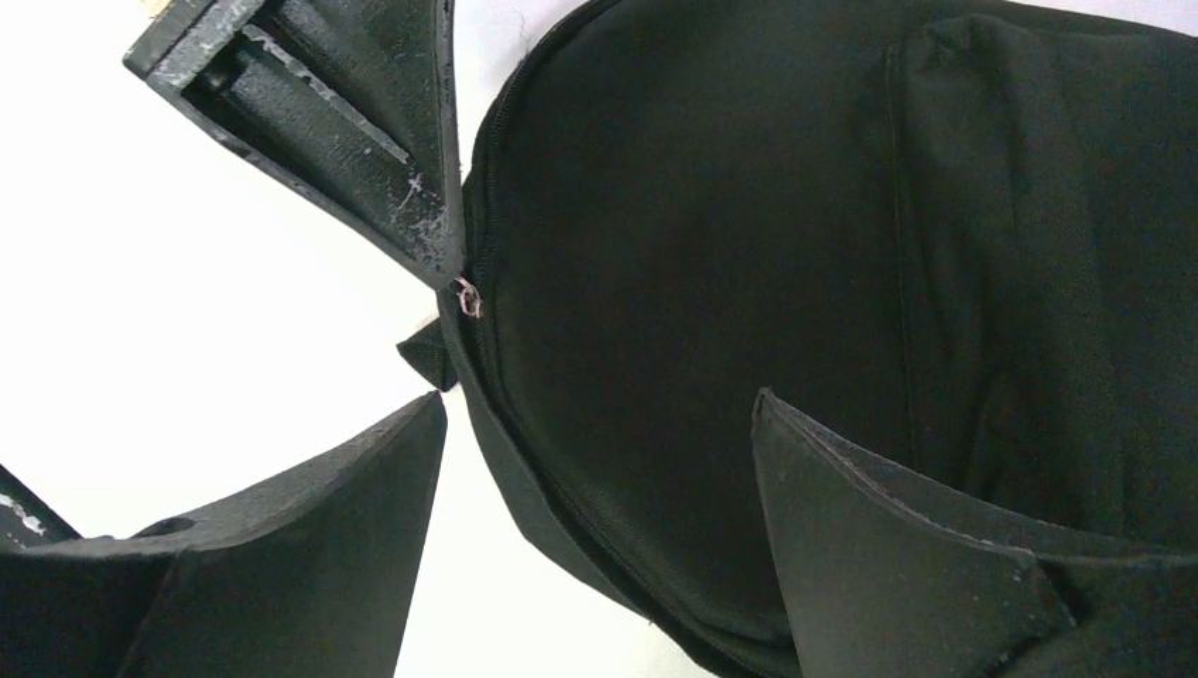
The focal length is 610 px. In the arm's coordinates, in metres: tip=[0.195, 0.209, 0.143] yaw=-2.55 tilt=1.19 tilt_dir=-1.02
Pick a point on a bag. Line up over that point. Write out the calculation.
Bag: pixel (800, 257)
Where the gripper would land: (581, 440)
Error right in the image ≈ 0.094 m
Error up in the image ≈ 0.080 m
Image right, in the arm's axes = (cos(yaw), sin(yaw)) = (cos(-2.55), sin(-2.55)) = (-0.830, -0.558)
Image up, in the arm's axes = (-sin(yaw), cos(yaw)) = (0.558, -0.830)
Move = error right × image right + error up × image up = 0.094 × (-0.830, -0.558) + 0.080 × (0.558, -0.830) = (-0.033, -0.119) m
New position = tip + move = (0.195, 0.209) + (-0.033, -0.119) = (0.162, 0.090) m
Length of the move = √((-0.033)² + (-0.119)²) = 0.123 m
Lined up already (within 0.02 m)? 0.123 ≥ 0.02, so no
